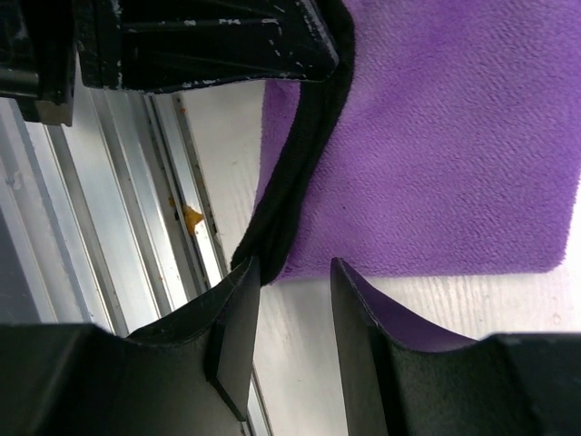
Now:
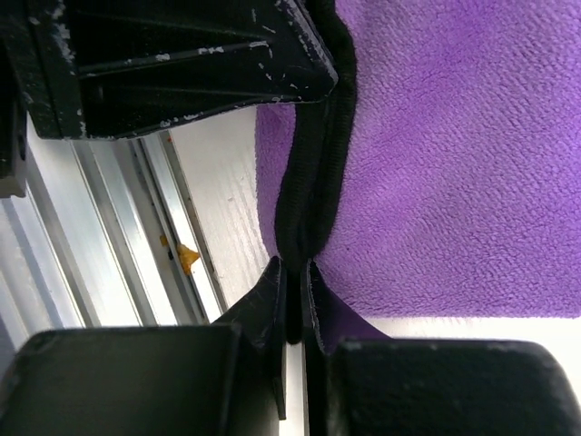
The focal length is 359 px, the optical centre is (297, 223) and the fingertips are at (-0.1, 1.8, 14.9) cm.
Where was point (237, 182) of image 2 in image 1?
[241, 147]
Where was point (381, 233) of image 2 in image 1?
[375, 197]
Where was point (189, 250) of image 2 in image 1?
[194, 211]
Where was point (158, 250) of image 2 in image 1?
[166, 210]
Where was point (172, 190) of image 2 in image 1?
[182, 157]
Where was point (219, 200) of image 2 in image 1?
[224, 163]
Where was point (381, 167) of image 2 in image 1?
[373, 136]
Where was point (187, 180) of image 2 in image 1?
[196, 148]
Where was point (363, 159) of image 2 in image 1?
[357, 129]
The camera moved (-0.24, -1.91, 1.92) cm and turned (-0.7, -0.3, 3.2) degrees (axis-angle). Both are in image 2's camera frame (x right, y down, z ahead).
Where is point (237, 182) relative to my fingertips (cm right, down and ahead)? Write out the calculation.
Same point in image 1: (241, 147)
Lens distortion: small
Corrected for the turn = (241, 147) rotated by (0.7, 0.3, -3.2) degrees = (238, 146)
Parallax in y = 146 - 182 = -36 px
Pixels from centre = 146 - 223 = -77 px
Depth = (focal length * move down - pixels from centre * move ahead) / parallax = (359 * (-1.91) - (-77) * 1.92) / (-36) = (-685.69 - (-147.84)) / (-36) = -537.85 / (-36) = 14.9 cm
Right of the camera = (x - centre x) * depth / focal length = (237 - 297) * 14.9 / 359 = -2.5 cm
Down from the camera = (y - centre y) * depth / focal length = (182 - 223) * 14.9 / 359 = -1.7 cm
From the fingertips = (right, down, depth) - fingertips = (-2.5, -1.7, 14.9) - (-0.1, 1.8, 14.9) = (-2.4, -3.5, 0.0) cm
Is that point where the fingertips would close? no
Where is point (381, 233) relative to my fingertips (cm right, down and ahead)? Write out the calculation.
Same point in image 1: (375, 197)
Lens distortion: small
Corrected for the turn = (375, 197) rotated by (0.7, 0.3, -3.2) degrees = (375, 188)
Parallax in y = 188 - 233 = -45 px
Pixels from centre = 188 - 223 = -35 px
Depth = (focal length * move down - pixels from centre * move ahead) / parallax = (359 * (-1.91) - (-35) * 1.92) / (-45) = (-685.69 - (-67.2)) / (-45) = -618.49 / (-45) = 13.7 cm
Right of the camera = (x - centre x) * depth / focal length = (381 - 297) * 13.7 / 359 = 3.2 cm
Down from the camera = (y - centre y) * depth / focal length = (233 - 223) * 13.7 / 359 = 0.4 cm
From the fingertips = (right, down, depth) - fingertips = (3.2, 0.4, 13.7) - (-0.1, 1.8, 14.9) = (3.3, -1.4, -1.2) cm
Is that point where the fingertips would close? maybe
